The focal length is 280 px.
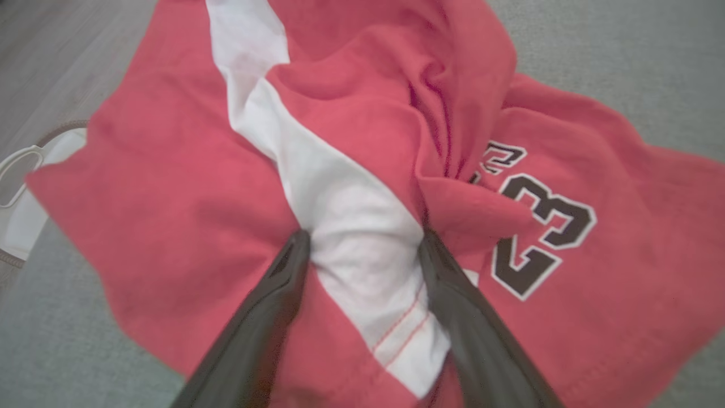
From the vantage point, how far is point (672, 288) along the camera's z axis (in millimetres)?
74

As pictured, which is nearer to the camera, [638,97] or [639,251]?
[639,251]

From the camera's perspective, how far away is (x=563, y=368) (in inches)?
2.82

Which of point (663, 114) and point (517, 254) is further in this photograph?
point (663, 114)

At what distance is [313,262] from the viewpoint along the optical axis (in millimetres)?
94

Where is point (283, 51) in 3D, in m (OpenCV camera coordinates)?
(-0.035, -0.072, 0.119)

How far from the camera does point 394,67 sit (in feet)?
0.358

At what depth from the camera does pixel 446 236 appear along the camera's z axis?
3.71 inches

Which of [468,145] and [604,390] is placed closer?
[604,390]

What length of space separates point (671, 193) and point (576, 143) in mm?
34

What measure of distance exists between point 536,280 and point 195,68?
15.3 cm

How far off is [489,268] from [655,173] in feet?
0.213

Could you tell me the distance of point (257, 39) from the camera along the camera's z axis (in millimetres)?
119

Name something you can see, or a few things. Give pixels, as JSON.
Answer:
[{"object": "garment", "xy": [170, 198]}]

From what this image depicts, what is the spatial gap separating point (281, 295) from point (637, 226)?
0.351 ft

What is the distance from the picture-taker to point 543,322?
78 mm

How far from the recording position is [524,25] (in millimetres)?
149

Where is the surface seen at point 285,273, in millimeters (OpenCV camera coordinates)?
(-22, 16, 79)
